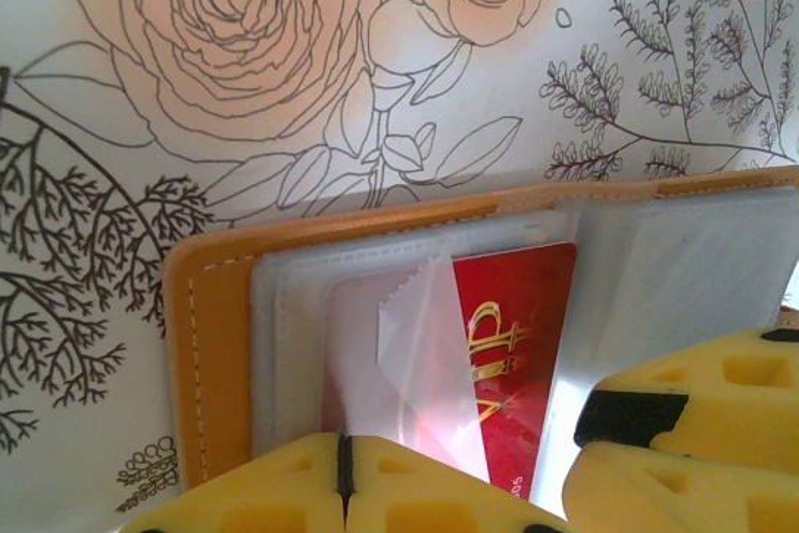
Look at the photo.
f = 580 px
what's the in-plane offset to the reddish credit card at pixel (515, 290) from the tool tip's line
Right: 0.032 meters, up: 0.020 meters.

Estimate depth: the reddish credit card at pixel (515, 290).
0.105 meters.

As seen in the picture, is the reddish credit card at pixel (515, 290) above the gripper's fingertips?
Yes.

